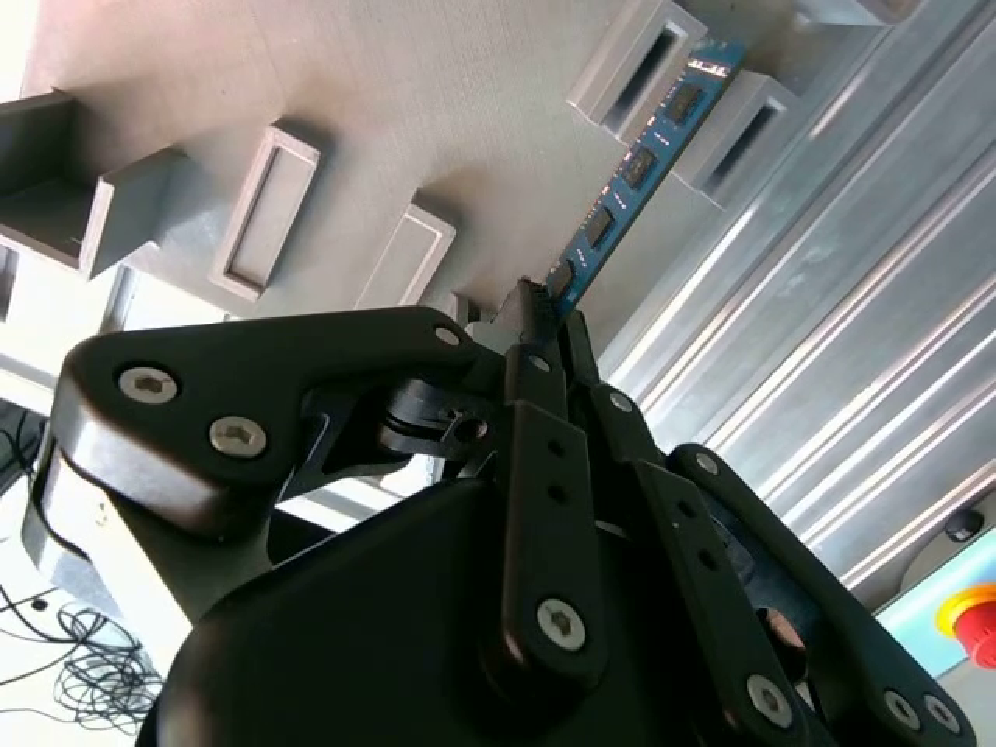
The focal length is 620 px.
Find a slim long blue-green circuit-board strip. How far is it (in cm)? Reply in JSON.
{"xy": [713, 63], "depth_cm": 13.9}
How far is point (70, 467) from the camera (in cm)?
7.4
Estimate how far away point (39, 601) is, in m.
1.355
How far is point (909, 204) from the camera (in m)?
0.214
